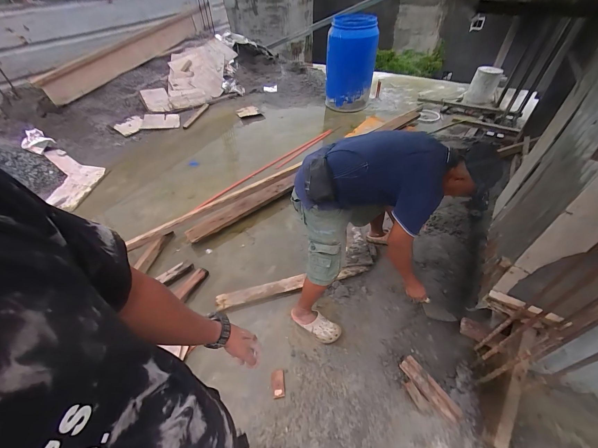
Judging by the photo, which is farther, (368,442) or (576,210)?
(368,442)

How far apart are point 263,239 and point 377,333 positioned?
0.940 meters

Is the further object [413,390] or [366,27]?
[366,27]

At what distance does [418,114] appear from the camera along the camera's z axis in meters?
2.503

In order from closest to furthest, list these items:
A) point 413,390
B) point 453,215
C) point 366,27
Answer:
point 413,390, point 453,215, point 366,27

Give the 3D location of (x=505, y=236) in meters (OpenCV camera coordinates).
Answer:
(1.083, 0.066, 1.409)

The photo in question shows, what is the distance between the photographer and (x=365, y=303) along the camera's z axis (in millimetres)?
1517

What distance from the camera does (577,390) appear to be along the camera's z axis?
1091 millimetres

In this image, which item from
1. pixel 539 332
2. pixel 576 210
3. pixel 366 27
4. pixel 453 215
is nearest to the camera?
pixel 576 210

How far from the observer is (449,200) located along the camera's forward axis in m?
1.856

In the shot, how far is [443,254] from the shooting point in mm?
1623

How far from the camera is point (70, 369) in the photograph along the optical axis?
174 millimetres

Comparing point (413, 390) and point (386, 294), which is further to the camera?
point (386, 294)

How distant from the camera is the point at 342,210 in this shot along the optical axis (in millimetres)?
1219

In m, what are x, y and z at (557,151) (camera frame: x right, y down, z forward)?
(1.173, -0.330, 1.219)

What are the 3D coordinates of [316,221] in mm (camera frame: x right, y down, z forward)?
(75, -10, 1174)

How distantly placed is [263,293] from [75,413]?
1403 mm

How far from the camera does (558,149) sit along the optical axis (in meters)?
1.212

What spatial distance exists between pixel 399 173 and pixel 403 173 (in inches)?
0.53

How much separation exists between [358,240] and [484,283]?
2.354 ft

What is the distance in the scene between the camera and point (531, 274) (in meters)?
0.953

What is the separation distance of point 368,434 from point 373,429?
0.028 m

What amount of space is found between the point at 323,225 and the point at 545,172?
1.051 metres
